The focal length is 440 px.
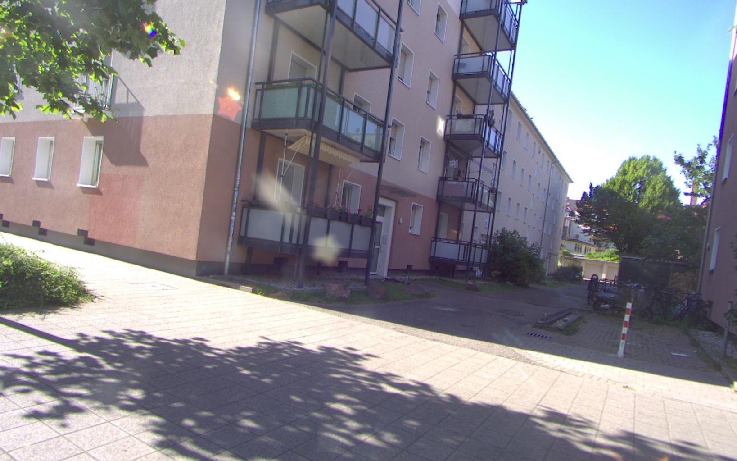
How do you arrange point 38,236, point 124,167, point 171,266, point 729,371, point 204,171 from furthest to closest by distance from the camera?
point 38,236
point 124,167
point 171,266
point 204,171
point 729,371

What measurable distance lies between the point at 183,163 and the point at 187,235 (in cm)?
168

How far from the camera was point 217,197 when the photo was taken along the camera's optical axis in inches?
418

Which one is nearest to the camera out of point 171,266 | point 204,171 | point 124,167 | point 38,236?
point 204,171

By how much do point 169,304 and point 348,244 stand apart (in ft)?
18.3

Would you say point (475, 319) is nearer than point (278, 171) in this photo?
Yes

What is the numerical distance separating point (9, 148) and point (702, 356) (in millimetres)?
21793

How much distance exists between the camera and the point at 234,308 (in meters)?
7.86

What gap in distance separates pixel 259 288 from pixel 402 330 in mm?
3826

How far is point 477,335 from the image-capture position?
324 inches

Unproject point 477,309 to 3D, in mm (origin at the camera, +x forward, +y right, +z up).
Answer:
(12030, 2998, -2094)

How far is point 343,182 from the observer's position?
1490 cm

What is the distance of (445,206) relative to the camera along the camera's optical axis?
2229 centimetres

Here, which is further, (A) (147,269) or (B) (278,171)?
(B) (278,171)

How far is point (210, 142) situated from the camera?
10.4 meters

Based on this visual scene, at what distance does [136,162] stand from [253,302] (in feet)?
19.2

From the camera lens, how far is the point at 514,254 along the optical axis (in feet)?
80.3

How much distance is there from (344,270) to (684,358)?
1015cm

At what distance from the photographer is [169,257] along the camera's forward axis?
1108 centimetres

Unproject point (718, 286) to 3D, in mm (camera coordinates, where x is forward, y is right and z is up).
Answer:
(12538, 10103, -1546)

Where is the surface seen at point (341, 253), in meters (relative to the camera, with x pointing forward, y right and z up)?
(11.99, -0.71, -0.61)

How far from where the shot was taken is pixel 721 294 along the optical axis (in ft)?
38.9
